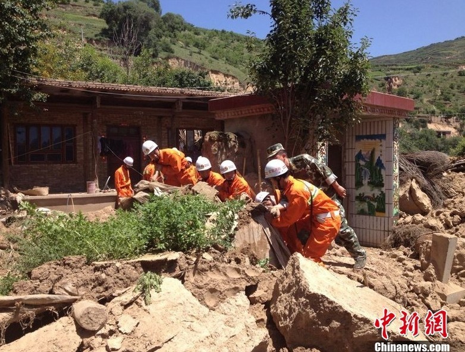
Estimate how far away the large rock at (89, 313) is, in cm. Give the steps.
Endpoints: (71, 314), (108, 314)
Actual size ≈ 29.2 cm
Size in the image = 108 - 71 = 37 px
Focal length ≈ 460 px
Depth = focal length × actual size / size in the image = 460 × 29.2 / 37 = 363.0 cm
